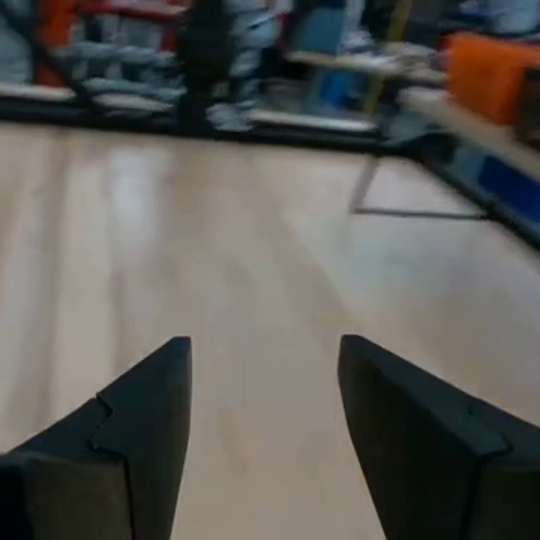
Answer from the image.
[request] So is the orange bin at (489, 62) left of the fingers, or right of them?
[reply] Right
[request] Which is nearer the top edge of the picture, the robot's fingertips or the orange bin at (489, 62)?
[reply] The orange bin at (489, 62)
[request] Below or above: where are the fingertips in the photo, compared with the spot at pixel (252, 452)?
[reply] Above
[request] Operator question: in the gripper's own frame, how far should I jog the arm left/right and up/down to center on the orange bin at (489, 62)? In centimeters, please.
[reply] Right by 22.5 cm, up by 8.0 cm
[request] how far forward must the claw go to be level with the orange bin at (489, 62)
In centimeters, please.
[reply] About 35.9 cm
